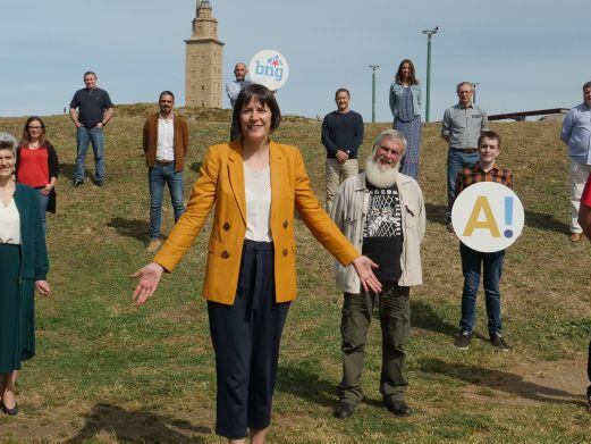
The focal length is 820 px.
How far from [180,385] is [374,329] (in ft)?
10.7

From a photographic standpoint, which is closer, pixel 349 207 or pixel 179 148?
pixel 349 207

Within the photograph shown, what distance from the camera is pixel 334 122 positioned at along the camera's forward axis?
1298cm

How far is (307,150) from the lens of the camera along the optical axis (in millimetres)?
21492

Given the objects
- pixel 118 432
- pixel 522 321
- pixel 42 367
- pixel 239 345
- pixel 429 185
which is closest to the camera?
pixel 239 345

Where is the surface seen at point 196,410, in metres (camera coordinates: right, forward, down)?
(-0.76, 6.29, 1.45)

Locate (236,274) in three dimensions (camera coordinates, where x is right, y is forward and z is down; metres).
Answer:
(-0.31, 4.35, 0.28)

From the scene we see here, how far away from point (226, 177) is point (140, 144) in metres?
18.0

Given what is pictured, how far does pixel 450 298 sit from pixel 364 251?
16.3 feet

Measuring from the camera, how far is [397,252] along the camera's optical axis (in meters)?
6.30

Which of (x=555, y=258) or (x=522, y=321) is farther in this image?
(x=555, y=258)

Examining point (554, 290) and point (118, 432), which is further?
point (554, 290)

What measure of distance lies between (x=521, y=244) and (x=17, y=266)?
9466mm

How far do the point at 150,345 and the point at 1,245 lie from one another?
344 cm

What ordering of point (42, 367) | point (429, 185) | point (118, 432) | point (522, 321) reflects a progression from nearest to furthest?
point (118, 432), point (42, 367), point (522, 321), point (429, 185)

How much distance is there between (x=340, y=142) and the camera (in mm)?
12983

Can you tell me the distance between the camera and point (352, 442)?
217 inches

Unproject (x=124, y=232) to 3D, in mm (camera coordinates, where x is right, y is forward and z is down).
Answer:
(-3051, 14468, 182)

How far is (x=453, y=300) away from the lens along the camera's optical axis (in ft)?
35.9

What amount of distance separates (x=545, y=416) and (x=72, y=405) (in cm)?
364

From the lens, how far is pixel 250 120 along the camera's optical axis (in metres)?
4.34

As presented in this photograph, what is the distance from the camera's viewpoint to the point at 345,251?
181 inches

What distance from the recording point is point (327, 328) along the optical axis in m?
9.72
